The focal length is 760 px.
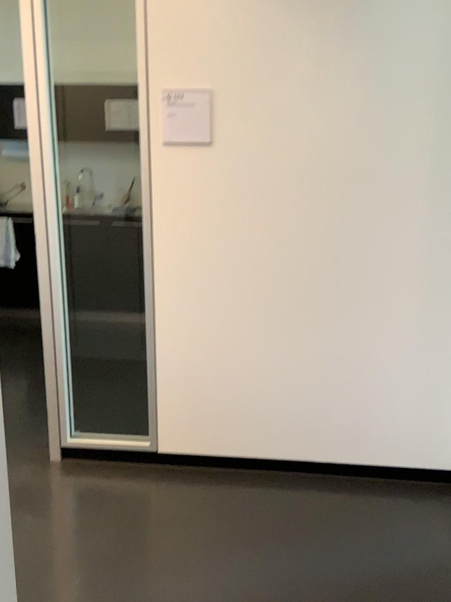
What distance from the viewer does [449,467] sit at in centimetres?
343

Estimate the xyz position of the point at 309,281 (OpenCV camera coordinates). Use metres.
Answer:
(0.37, -0.09, 3.33)

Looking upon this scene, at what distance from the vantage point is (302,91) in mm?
3170

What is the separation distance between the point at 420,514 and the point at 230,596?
1.00 metres

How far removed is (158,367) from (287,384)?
60 centimetres

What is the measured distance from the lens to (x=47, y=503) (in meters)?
3.29

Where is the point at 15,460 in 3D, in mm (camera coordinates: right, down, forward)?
(-1014, 771, 3677)

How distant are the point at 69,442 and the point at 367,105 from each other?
2.07 m

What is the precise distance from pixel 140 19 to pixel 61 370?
1592mm

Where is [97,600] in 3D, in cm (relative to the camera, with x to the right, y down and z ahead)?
(-44, 103, 259)

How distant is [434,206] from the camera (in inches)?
126

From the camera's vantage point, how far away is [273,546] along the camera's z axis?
293 centimetres

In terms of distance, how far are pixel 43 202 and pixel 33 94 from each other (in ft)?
1.49

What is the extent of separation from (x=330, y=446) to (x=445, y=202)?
3.95 feet

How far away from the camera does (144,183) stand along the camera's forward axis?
3.36m

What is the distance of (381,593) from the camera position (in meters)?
2.60

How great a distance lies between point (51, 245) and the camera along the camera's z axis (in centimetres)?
344

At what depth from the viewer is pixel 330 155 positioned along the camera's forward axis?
3.20m
